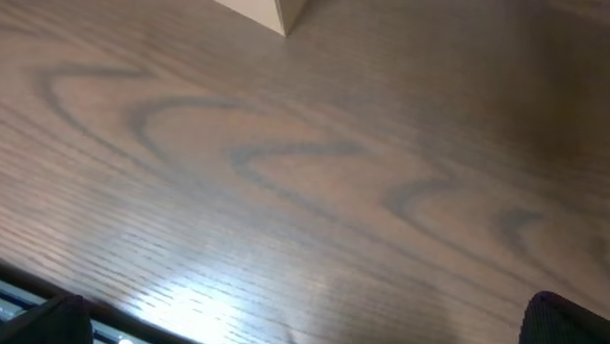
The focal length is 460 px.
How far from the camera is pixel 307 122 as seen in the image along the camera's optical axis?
1.291 ft

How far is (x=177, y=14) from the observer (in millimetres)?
407

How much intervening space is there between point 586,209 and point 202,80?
0.34 m

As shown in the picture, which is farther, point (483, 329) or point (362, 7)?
point (362, 7)

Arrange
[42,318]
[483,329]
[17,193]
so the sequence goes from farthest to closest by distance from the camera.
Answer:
1. [17,193]
2. [483,329]
3. [42,318]

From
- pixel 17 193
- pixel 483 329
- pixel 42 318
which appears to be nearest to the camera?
pixel 42 318

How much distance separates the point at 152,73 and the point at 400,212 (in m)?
0.25

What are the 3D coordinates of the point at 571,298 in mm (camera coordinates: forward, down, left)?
(371, 103, -217)

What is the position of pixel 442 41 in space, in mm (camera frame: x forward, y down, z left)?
(396, -114, -120)

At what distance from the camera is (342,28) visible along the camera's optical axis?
0.40m

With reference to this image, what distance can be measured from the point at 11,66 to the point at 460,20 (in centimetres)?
40.6

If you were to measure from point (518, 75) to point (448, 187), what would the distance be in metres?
0.12

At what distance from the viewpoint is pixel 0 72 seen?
16.07 inches

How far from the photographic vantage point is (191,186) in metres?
0.39

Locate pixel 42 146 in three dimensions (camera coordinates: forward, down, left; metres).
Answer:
(0.400, -0.022, 0.233)

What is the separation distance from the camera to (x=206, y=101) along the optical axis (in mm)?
398

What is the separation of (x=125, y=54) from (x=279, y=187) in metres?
0.18

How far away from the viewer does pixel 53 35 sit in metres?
0.41

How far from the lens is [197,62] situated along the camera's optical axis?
0.40 metres

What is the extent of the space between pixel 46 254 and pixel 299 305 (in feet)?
0.73

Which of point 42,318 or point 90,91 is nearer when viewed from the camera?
point 42,318

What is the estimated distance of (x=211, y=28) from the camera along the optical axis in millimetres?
405
